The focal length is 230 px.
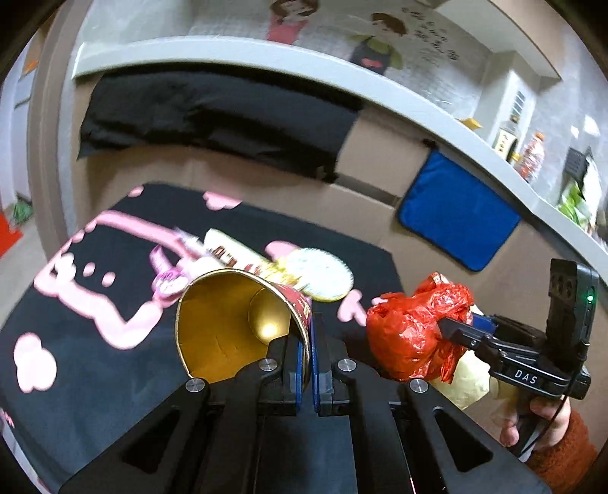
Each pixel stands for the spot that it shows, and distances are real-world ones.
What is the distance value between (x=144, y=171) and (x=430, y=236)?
70.1 centimetres

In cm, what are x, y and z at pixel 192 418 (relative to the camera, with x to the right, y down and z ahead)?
(-3.1, 4.5, 4.8)

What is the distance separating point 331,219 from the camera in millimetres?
494

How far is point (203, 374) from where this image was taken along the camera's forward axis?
0.110 m

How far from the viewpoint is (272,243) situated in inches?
15.69

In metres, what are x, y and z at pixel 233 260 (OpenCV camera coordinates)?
(-0.095, 0.005, 0.300)

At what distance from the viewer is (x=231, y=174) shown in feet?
1.467

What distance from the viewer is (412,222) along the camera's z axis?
0.478 metres

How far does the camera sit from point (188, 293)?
0.109m

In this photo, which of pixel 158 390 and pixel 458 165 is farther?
pixel 458 165

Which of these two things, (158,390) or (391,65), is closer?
(158,390)

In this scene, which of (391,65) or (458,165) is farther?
(391,65)

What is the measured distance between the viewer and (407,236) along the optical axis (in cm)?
50.8

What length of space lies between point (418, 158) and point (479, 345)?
395mm

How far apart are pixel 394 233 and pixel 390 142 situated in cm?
20.6

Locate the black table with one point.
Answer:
(95, 365)

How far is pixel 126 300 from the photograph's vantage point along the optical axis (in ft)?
0.724

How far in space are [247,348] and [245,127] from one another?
366 mm
